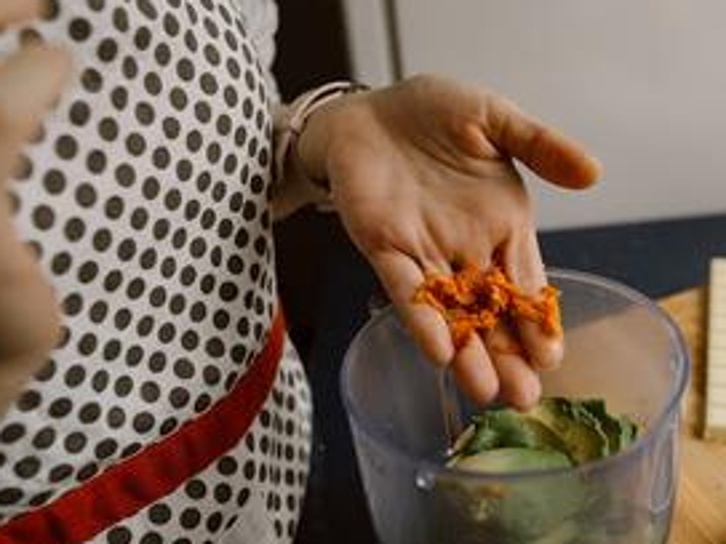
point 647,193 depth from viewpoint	32 in
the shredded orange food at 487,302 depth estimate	20 in
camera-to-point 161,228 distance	17 in
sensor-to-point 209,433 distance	18 in
